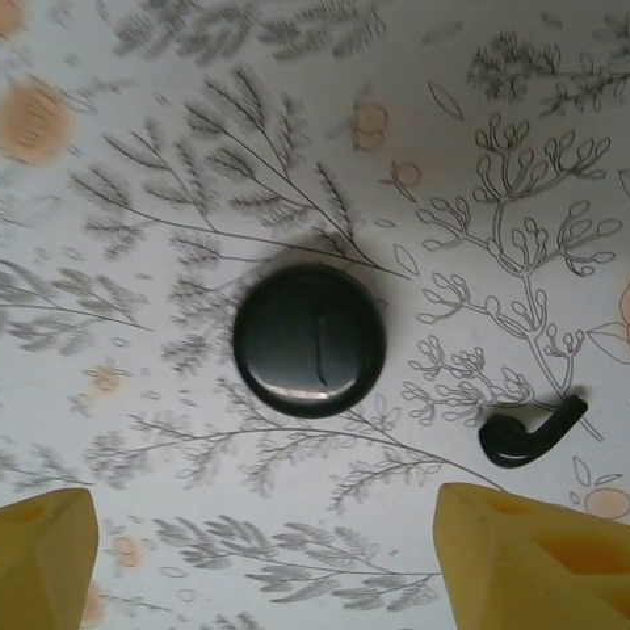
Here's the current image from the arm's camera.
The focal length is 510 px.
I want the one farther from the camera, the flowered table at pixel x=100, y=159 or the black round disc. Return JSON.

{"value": "flowered table"}

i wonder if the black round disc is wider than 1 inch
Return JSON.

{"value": true}

